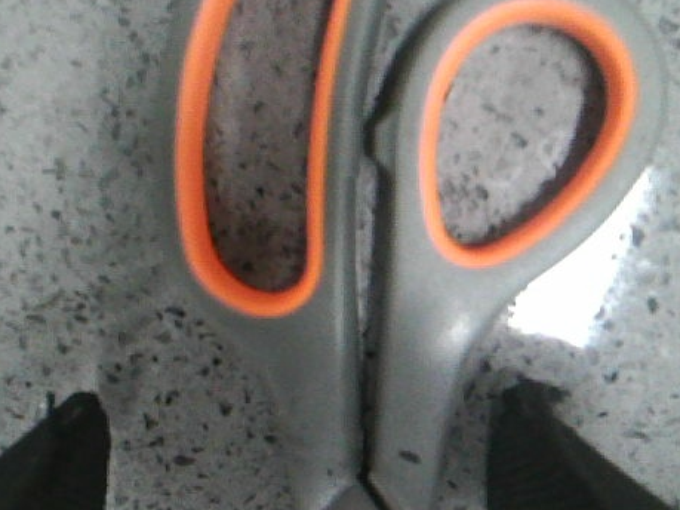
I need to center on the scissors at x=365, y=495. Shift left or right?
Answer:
right
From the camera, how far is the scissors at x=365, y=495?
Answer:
12 cm
